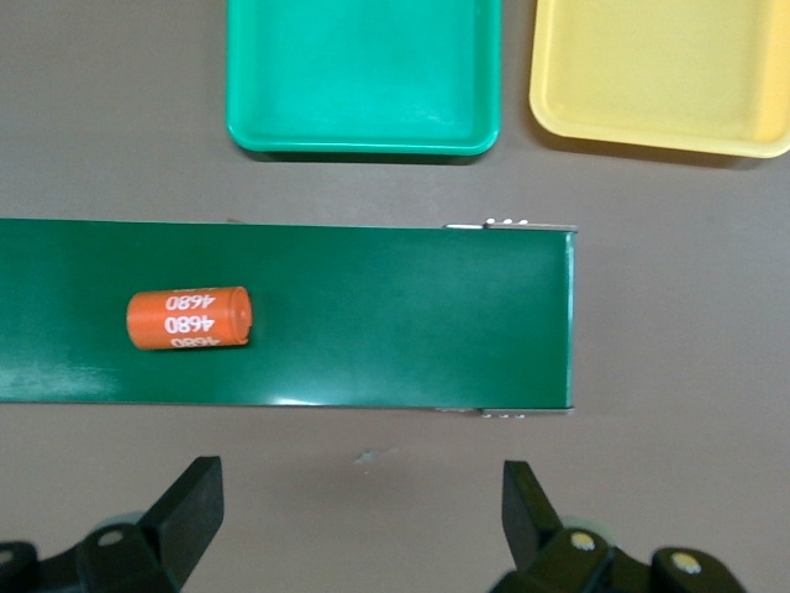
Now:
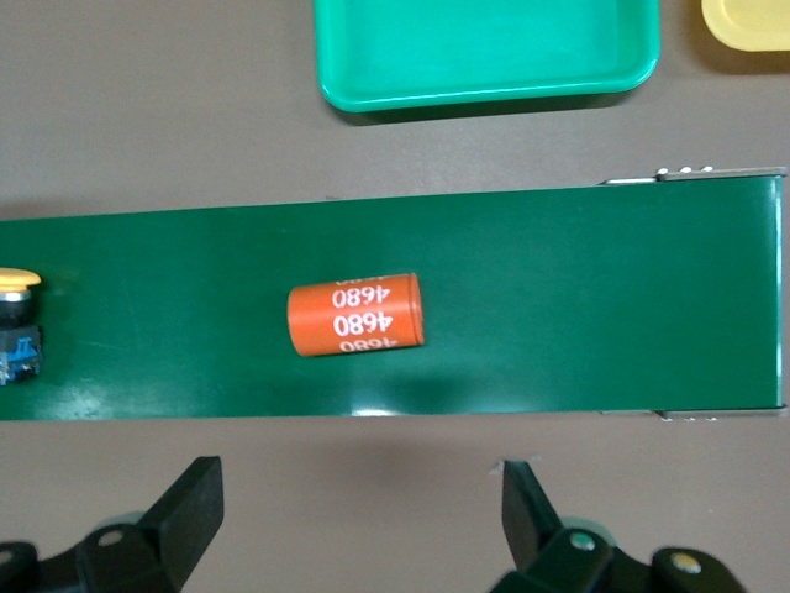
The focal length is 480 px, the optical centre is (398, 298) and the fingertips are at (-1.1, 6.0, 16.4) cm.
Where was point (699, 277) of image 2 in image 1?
[510, 305]
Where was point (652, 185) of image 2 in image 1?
[479, 231]
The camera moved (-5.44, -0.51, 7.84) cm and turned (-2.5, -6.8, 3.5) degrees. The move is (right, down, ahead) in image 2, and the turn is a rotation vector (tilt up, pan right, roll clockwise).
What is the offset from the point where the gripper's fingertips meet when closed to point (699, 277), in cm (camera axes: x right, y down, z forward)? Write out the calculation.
In image 1: (510, 305)
Lens distortion: small
Corrected for the turn = (510, 305) rotated by (2.5, 6.8, -3.5) degrees = (572, 275)
Disparity in x = 572 - 699 = -127 px
Pixels from centre = 572 - 398 = 174 px
Depth = (focal length · move right - pixels from centre · move ahead) / disparity = (480 · (-5.44) - 174 · 7.84) / (-127) = (-2611.2 - 1364.16) / (-127) = -3975.36 / (-127) = 31.3 cm
Right of the camera ≈ 19.9 cm
Down from the camera ≈ -1.4 cm
Offset = (right, down, depth) - fingertips = (19.9, -1.4, 31.3) - (-1.1, 6.0, 16.4) = (21.0, -7.4, 14.9) cm
Is that point where the fingertips would close? no
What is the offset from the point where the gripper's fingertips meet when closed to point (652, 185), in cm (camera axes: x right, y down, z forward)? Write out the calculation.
In image 1: (479, 231)
Lens distortion: small
Corrected for the turn = (479, 231) rotated by (2.5, 6.8, -3.5) degrees = (535, 201)
Disparity in x = 535 - 652 = -117 px
Pixels from centre = 535 - 398 = 137 px
Depth = (focal length · move right - pixels from centre · move ahead) / disparity = (480 · (-5.44) - 137 · 7.84) / (-117) = (-2611.2 - 1074.08) / (-117) = -3685.28 / (-117) = 31.5 cm
Right of the camera ≈ 16.9 cm
Down from the camera ≈ -7.5 cm
Offset = (right, down, depth) - fingertips = (16.9, -7.5, 31.5) - (-1.1, 6.0, 16.4) = (18.0, -13.5, 15.1) cm
Is that point where the fingertips would close? no
